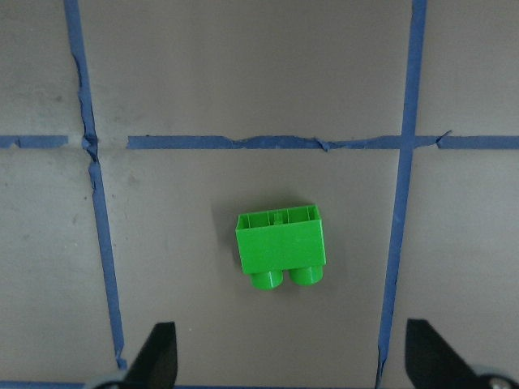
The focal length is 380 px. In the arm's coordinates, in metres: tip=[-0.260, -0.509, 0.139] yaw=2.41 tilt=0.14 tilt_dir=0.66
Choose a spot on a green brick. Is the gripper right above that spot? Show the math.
Green brick: pixel (280, 250)
Going straight down, the gripper lands at: (281, 234)
Offset right in the picture ~ -0.001 m
Offset up in the picture ~ -0.013 m
Picture right, in the arm's axes = (cos(yaw), sin(yaw)) = (cos(2.41), sin(2.41)) = (-0.744, 0.668)
Picture up, in the arm's axes = (-sin(yaw), cos(yaw)) = (-0.668, -0.744)
Move = offset right * picture right + offset up * picture up = -0.001 * (-0.744, 0.668) + (-0.013) * (-0.668, -0.744) = (0.009, 0.009) m
Target = tip + move = (-0.260, -0.509) + (0.009, 0.009) = (-0.251, -0.500) m
Length of the move = sqrt(0.009**2 + 0.009**2) = 0.013 m
Lined up (within 0.02 m)? 0.013 < 0.02, so yes
